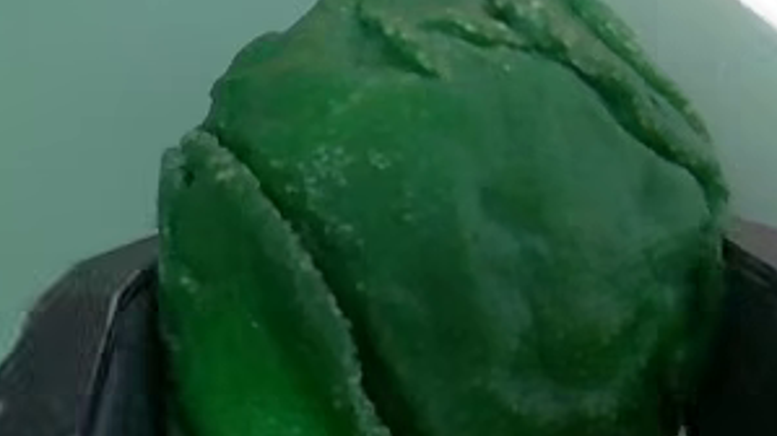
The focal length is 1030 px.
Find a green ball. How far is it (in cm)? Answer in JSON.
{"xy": [440, 276], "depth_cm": 7.0}
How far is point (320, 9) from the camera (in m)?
0.086
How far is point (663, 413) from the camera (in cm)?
7.9
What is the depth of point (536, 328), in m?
0.072
